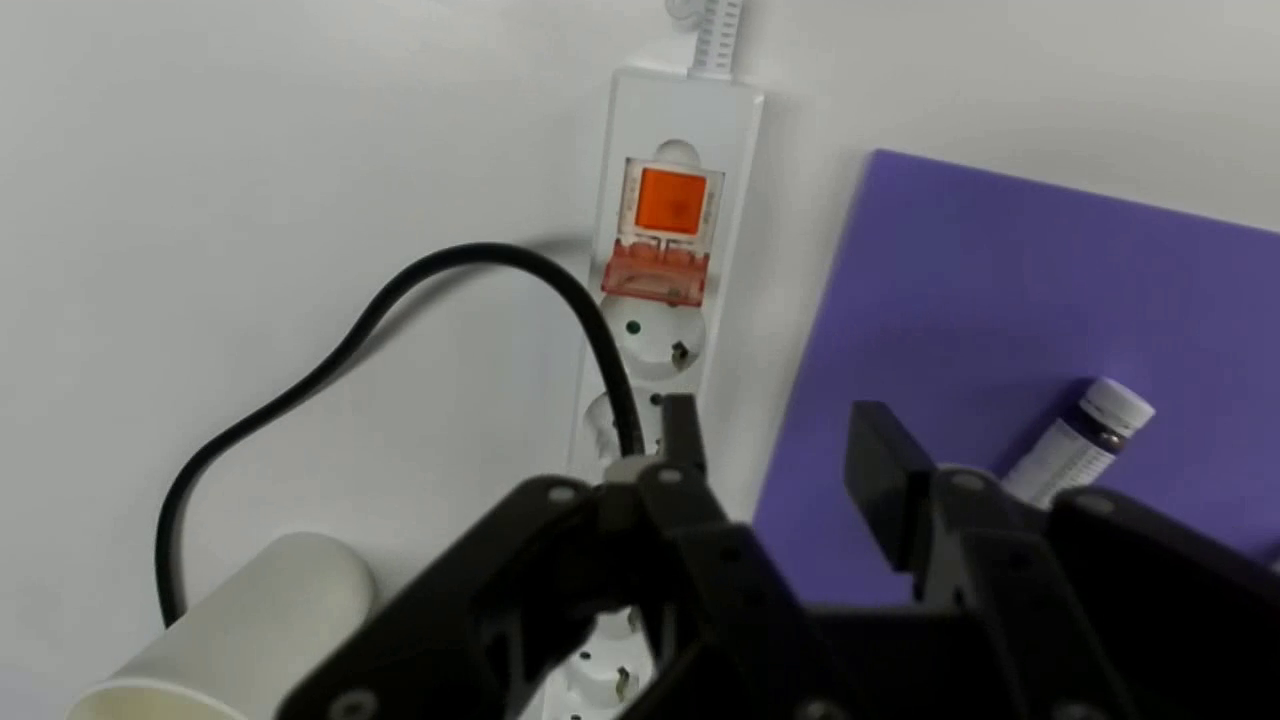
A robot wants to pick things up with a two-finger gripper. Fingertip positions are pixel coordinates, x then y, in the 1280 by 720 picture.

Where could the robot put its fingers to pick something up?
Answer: [[395, 229], [430, 323]]

